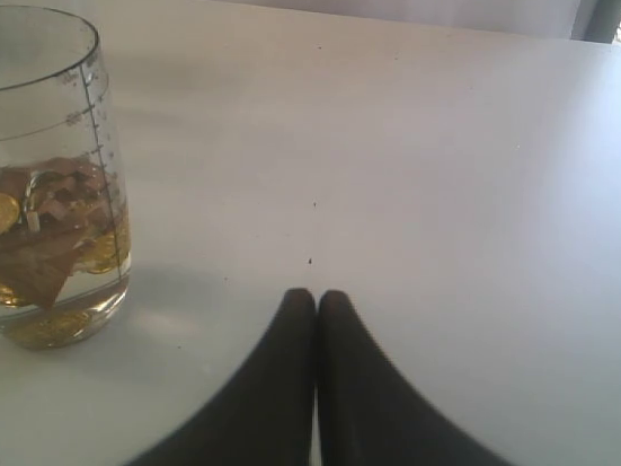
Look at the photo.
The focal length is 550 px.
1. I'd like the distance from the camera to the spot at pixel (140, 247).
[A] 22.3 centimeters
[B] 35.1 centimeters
[B] 35.1 centimeters
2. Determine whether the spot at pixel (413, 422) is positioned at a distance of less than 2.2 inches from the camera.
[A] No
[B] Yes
[A] No
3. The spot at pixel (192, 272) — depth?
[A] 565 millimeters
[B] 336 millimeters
[B] 336 millimeters
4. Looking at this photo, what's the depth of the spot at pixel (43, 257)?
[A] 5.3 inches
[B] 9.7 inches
[B] 9.7 inches
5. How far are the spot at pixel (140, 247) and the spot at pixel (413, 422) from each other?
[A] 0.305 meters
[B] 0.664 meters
[A] 0.305 meters
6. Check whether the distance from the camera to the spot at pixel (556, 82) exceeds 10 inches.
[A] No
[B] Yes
[B] Yes
